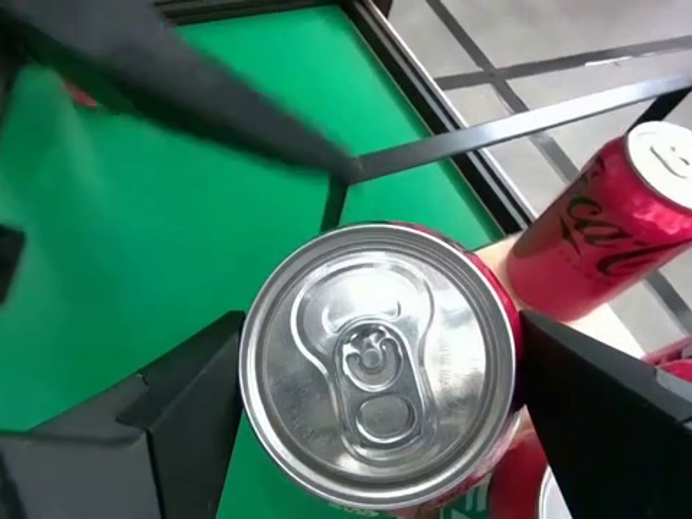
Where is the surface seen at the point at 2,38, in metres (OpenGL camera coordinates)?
(-0.068, 0.044, -0.092)

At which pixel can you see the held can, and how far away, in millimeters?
[379,359], 86 millimeters

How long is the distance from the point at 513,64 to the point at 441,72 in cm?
34.2

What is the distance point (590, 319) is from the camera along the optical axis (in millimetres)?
309

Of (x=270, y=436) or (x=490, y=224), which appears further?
(x=490, y=224)

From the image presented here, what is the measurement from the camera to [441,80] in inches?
70.23

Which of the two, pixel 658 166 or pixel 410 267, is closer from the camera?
pixel 410 267

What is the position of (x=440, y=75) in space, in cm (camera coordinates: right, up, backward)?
(36.3, 70.7, -179.7)

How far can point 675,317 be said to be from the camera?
4.626 feet

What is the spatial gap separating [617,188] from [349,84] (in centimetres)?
30.1

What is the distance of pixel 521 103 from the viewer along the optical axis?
1.79 metres

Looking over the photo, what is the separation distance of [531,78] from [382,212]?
5.885 feet

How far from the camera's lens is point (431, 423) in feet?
0.27

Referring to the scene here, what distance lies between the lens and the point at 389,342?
0.09 m

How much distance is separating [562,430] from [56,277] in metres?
0.33

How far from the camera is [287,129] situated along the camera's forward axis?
0.09 m

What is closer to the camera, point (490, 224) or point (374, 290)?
point (374, 290)

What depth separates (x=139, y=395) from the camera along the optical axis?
0.07 metres
